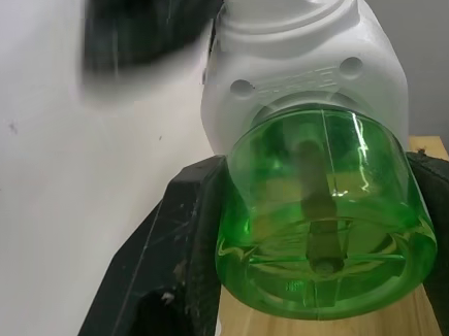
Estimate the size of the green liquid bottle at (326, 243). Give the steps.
Physical span ~ 4.4 cm
Edges: (326, 106), (326, 318)
Apparent span = 318 - 106 = 212 px
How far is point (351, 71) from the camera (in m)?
0.088
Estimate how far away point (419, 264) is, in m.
0.075
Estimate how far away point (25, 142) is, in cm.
23.1
